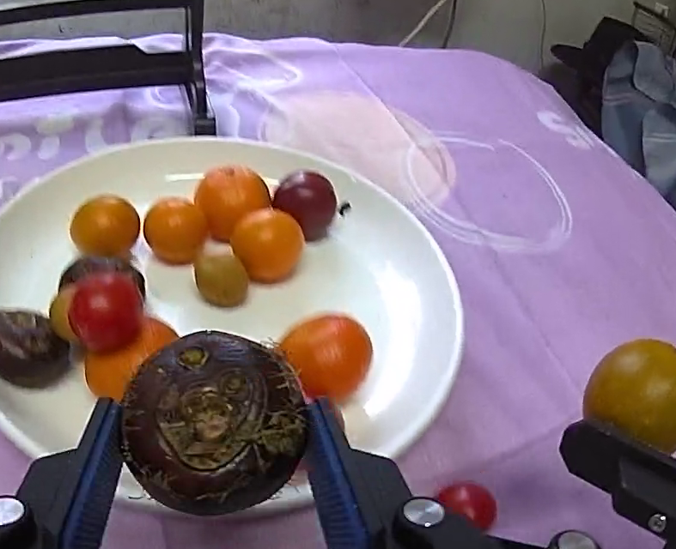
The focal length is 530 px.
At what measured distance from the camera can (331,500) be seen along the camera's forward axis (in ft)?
0.305

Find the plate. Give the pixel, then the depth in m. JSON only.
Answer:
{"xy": [417, 319], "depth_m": 0.278}

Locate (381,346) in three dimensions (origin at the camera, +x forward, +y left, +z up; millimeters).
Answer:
(271, -23, -37)

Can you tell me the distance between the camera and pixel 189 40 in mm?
378

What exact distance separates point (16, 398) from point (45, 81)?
0.974 feet

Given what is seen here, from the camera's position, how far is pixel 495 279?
0.336 metres

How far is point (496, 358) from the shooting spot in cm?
29.1

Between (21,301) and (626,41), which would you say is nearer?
(21,301)

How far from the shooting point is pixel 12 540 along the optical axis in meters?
0.062

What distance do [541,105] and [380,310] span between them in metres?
0.397

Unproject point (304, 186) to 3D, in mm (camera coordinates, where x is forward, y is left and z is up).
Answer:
(305, 19, 51)

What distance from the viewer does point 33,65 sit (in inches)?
14.07

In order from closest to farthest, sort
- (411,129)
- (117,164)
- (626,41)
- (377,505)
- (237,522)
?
(377,505), (237,522), (117,164), (411,129), (626,41)

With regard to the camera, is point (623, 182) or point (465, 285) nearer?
point (465, 285)

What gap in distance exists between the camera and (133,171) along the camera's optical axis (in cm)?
31.7

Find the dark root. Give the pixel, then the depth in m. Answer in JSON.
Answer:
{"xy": [211, 431], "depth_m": 0.101}

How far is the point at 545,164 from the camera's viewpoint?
0.455 m

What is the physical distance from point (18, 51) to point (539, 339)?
550 millimetres

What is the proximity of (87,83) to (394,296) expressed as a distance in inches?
11.89
